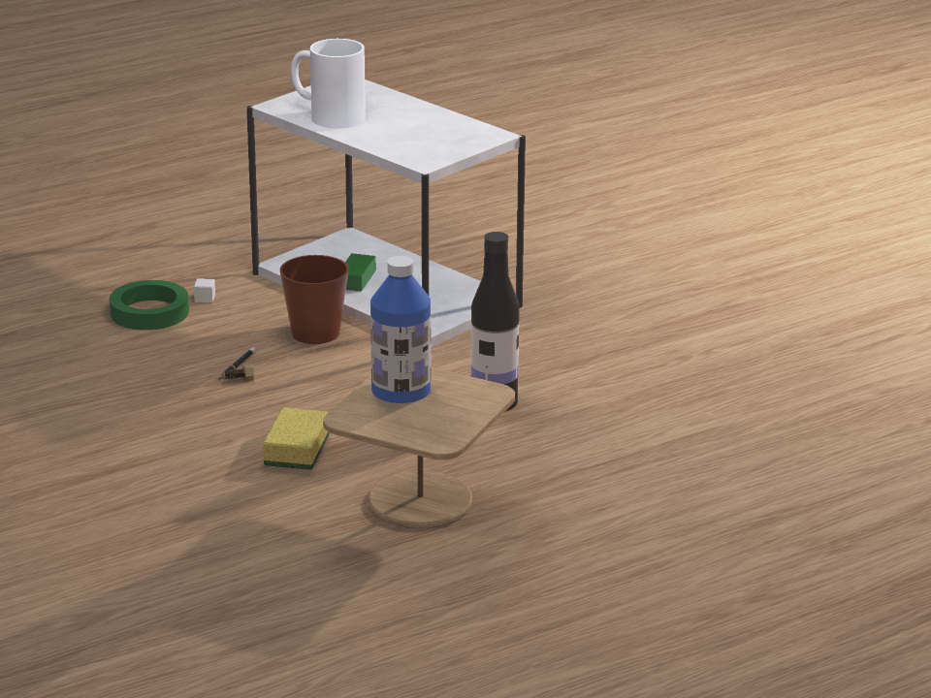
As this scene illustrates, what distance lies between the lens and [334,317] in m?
3.247

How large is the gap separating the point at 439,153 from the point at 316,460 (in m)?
0.470

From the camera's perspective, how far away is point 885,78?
4160 mm

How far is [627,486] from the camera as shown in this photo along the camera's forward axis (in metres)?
2.931

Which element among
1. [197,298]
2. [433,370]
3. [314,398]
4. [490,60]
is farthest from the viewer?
[490,60]

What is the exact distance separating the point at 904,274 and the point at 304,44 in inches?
51.12

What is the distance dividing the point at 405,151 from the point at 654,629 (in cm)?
83.2

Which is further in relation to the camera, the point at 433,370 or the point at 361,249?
the point at 361,249

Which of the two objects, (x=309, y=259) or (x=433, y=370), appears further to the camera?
(x=309, y=259)

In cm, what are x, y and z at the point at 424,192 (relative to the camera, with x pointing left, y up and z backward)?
(5.3, 20.1, -313.8)

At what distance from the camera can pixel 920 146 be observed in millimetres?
3887

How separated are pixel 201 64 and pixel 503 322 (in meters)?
1.345

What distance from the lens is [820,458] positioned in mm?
2994

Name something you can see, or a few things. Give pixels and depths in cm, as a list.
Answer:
- cube [205,291]: 335.9 cm
- block [360,270]: 337.4 cm

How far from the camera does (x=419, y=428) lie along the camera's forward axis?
2.789 metres

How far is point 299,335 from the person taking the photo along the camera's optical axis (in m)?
3.259

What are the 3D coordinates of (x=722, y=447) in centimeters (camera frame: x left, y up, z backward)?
(-31.8, -12.1, -301.6)

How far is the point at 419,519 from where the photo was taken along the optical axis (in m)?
2.844
